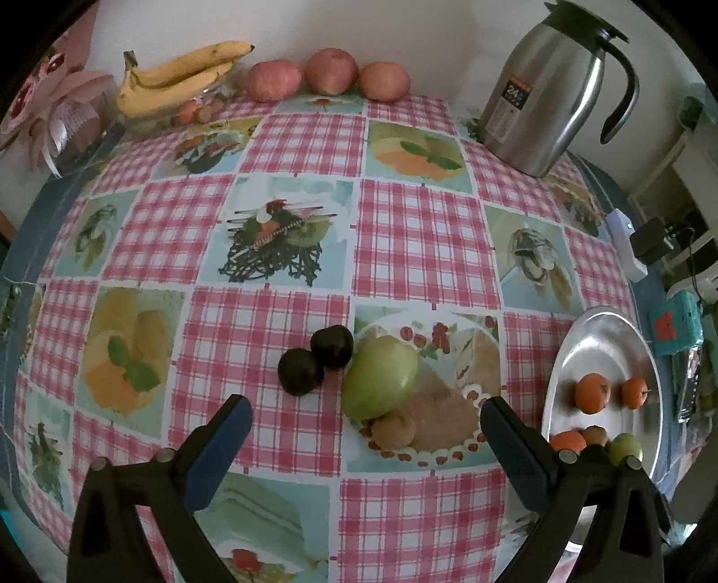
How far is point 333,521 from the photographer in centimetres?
14.0

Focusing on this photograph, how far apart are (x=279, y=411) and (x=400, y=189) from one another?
0.704 ft

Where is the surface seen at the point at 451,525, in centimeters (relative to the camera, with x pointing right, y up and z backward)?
(6.1, -14.6, -14.4)

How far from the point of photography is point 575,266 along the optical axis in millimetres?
239

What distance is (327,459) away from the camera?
0.156 meters

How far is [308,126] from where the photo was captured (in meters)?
0.259

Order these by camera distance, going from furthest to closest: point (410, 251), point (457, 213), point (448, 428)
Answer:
point (457, 213), point (410, 251), point (448, 428)

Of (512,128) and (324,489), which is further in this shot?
(512,128)

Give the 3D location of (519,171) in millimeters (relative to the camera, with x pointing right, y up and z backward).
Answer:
(208, 192, -288)

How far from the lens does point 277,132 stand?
25.1cm

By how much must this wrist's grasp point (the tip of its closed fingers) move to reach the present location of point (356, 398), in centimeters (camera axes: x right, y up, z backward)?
(-0.4, -1.0, -1.5)

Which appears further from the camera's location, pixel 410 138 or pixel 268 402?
pixel 410 138

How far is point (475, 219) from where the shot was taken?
238mm

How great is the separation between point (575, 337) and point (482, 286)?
93 millimetres

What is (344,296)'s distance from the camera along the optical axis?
7.63 inches

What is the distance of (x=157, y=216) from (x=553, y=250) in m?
0.409

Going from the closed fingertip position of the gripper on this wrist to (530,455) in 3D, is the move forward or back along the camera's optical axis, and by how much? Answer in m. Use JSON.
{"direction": "back", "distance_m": 0.065}

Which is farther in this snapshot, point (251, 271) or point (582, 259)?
point (582, 259)

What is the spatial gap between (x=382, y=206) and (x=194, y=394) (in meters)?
0.211

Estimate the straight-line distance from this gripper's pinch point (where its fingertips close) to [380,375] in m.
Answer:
0.018

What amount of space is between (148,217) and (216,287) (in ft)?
0.425

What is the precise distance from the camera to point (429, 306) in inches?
7.83

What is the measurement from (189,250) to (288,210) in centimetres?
9.2

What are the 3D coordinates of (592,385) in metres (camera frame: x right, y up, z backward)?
(0.191, -0.058, -0.166)

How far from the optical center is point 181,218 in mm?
203

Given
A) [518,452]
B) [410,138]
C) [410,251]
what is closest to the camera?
[518,452]

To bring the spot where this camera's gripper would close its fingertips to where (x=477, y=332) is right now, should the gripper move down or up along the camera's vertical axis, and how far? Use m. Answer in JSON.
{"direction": "up", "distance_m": 0.022}
